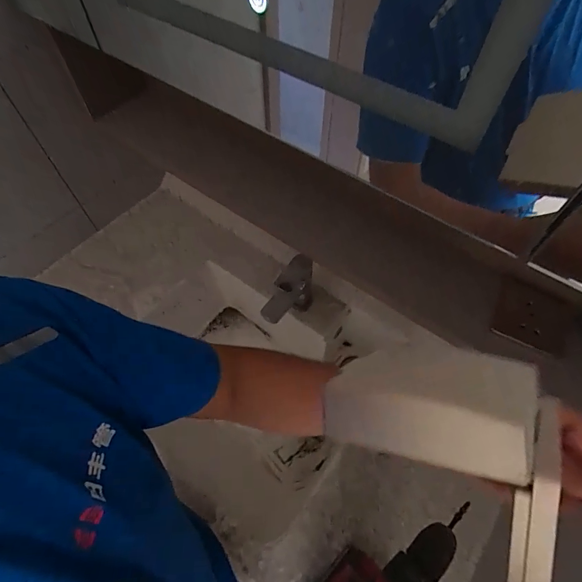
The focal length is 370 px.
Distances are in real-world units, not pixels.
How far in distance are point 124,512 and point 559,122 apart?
49.6cm

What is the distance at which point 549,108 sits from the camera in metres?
0.359

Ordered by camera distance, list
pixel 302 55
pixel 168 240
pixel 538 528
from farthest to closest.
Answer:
pixel 168 240 > pixel 302 55 > pixel 538 528

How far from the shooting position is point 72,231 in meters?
0.857

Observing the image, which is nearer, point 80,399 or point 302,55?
point 80,399

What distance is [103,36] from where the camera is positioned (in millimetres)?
447

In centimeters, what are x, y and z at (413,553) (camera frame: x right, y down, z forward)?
(13.0, 27.8, 38.7)

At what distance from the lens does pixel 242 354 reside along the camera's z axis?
423 mm

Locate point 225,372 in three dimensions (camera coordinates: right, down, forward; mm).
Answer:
(-76, 95, 427)

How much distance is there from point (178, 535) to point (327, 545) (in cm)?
32.7

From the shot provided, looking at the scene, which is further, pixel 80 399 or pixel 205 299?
pixel 205 299

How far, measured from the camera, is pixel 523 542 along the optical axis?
17.1cm

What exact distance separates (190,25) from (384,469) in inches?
26.71

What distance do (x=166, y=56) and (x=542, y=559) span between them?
1.730 ft

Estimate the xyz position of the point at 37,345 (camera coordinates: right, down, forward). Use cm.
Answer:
(-16.1, 3.5, 23.2)

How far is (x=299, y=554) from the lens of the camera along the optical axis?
56.7 cm

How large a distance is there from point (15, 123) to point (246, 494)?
83.3 cm

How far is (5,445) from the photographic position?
0.641 ft

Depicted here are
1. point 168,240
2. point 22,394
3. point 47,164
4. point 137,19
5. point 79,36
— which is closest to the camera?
point 22,394

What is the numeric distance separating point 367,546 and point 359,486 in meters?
0.085

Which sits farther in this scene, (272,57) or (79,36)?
(79,36)

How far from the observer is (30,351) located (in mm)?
228

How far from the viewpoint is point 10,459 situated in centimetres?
19.4
